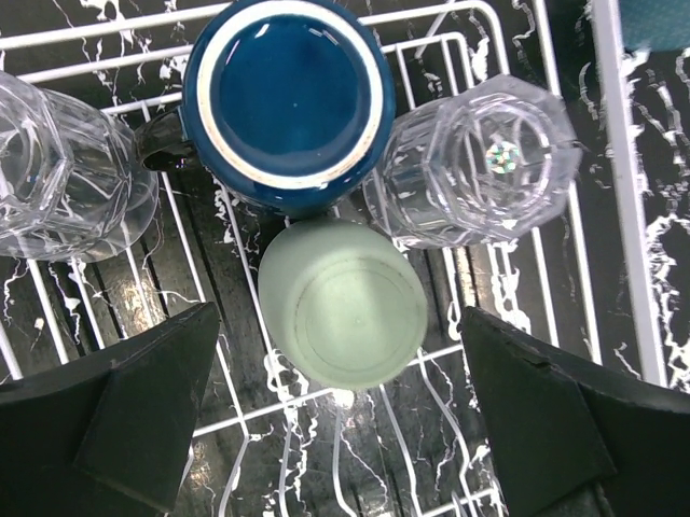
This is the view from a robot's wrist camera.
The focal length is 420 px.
required lateral move for the dark navy mug @ x=286, y=113:
left
the dark navy mug @ x=286, y=113 approach depth from fingertips:
66 millimetres
fingertips to the green tumbler @ x=343, y=301:
7 millimetres
